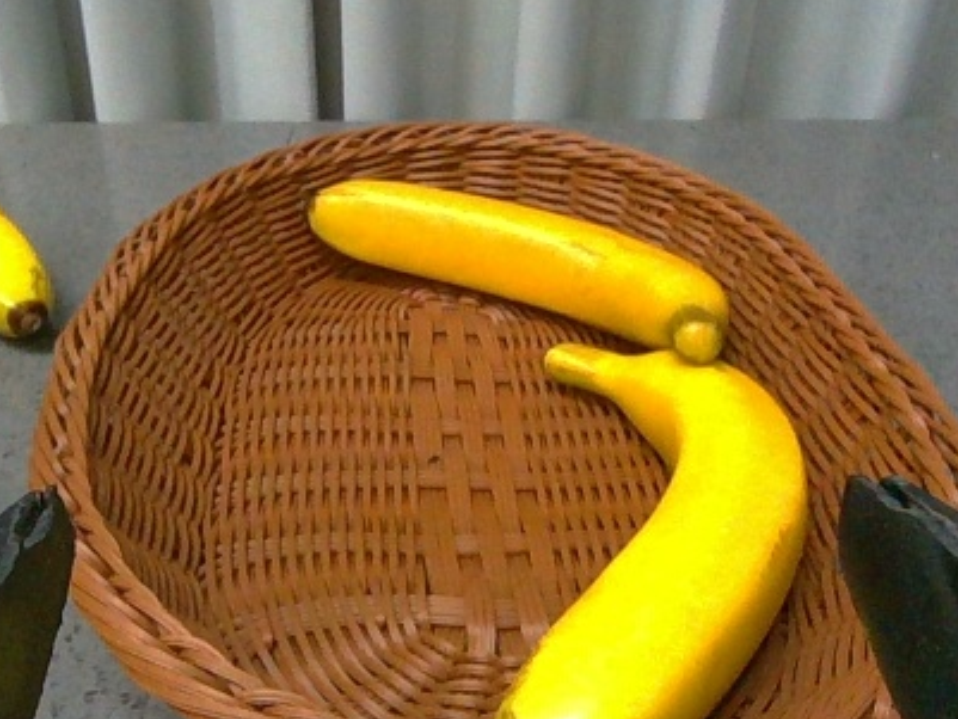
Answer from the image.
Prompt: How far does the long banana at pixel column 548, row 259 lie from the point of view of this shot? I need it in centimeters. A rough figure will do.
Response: The long banana at pixel column 548, row 259 appears at a camera distance of 38 centimeters.

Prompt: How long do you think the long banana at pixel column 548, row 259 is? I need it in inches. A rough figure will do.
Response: Judging from the image, the long banana at pixel column 548, row 259 is about 7 inches long.

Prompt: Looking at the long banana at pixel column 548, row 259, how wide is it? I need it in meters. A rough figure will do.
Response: The width of the long banana at pixel column 548, row 259 is 0.04 meters.

